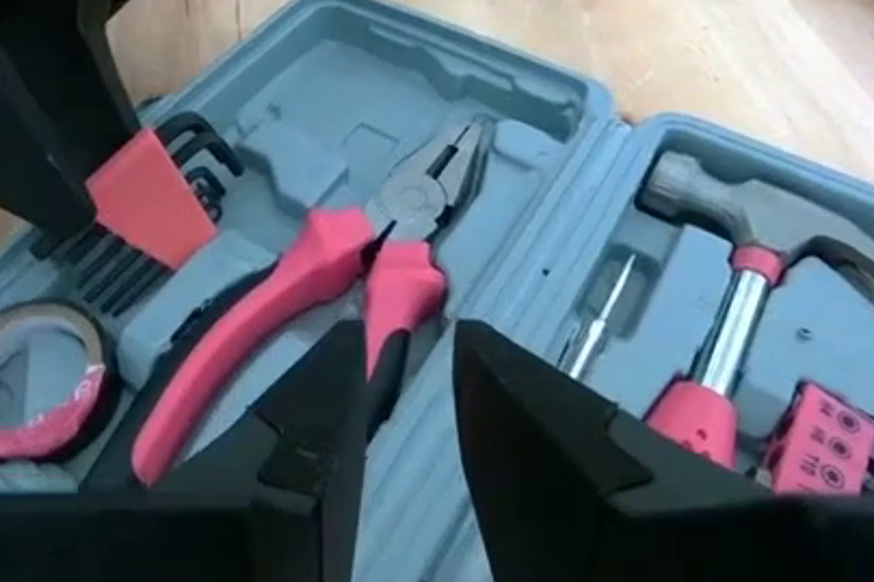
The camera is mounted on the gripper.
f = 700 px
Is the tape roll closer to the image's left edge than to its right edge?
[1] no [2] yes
2
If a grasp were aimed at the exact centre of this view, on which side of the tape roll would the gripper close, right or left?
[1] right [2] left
1
